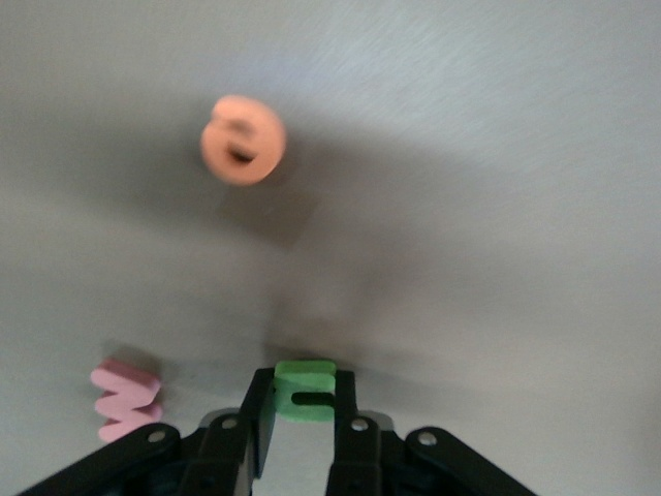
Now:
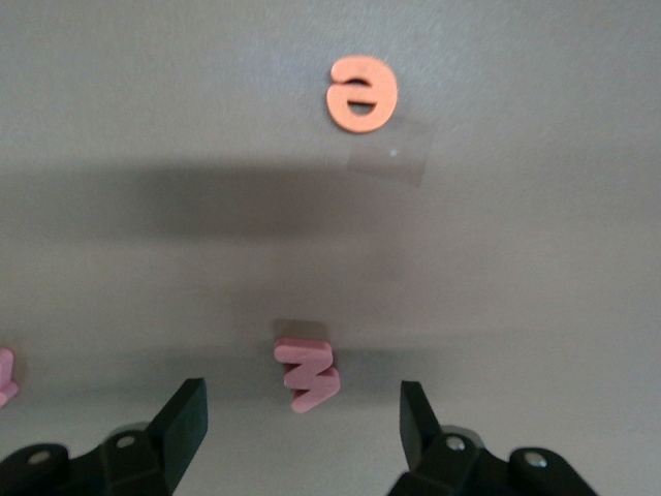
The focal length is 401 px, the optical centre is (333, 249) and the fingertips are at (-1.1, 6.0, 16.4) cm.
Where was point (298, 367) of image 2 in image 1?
[113, 396]
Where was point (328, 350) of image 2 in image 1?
[154, 387]
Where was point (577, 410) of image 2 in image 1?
out of view
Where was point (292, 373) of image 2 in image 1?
[106, 400]
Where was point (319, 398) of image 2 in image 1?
[130, 432]
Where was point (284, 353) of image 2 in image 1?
[102, 377]
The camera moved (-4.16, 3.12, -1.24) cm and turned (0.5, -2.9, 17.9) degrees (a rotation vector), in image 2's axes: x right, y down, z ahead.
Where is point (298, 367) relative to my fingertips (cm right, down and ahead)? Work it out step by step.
Same point in image 1: (113, 396)
Lens distortion: small
With the camera's turn undone = (113, 396) rotated by (-0.5, 2.9, -17.9) degrees = (192, 453)
Shift in x = 192 - 298 = -106 px
Pixels from centre = 192 - 333 = -141 px
Depth = (focal length * move right - pixels from centre * move ahead) / shift = (401 * (-4.16) - (-141) * (-1.24)) / (-106) = (-1668.16 - 174.84) / (-106) = -1843 / (-106) = 17.4 cm
Right of the camera = (x - centre x) * depth / focal length = (298 - 333) * 17.4 / 401 = -1.5 cm
Down from the camera = (y - centre y) * depth / focal length = (367 - 249) * 17.4 / 401 = 5.1 cm
Offset = (right, down, depth) - fingertips = (-1.5, 5.1, 17.4) - (-1.1, 6.0, 16.4) = (-0.4, -0.9, 1.0) cm
If I closed now, would that point be between the fingertips? maybe
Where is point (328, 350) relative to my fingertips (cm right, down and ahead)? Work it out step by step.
Same point in image 1: (154, 387)
Lens distortion: small
With the camera's turn undone = (154, 387) rotated by (-0.5, 2.9, -17.9) degrees = (227, 433)
Shift in x = 227 - 328 = -101 px
Pixels from centre = 227 - 333 = -106 px
Depth = (focal length * move right - pixels from centre * move ahead) / shift = (401 * (-4.16) - (-106) * (-1.24)) / (-101) = (-1668.16 - 131.44) / (-101) = -1799.6 / (-101) = 17.8 cm
Right of the camera = (x - centre x) * depth / focal length = (328 - 333) * 17.8 / 401 = -0.2 cm
Down from the camera = (y - centre y) * depth / focal length = (350 - 249) * 17.8 / 401 = 4.5 cm
Offset = (right, down, depth) - fingertips = (-0.2, 4.5, 17.8) - (-1.1, 6.0, 16.4) = (0.9, -1.5, 1.4) cm
If I closed now, would that point be between the fingertips? no
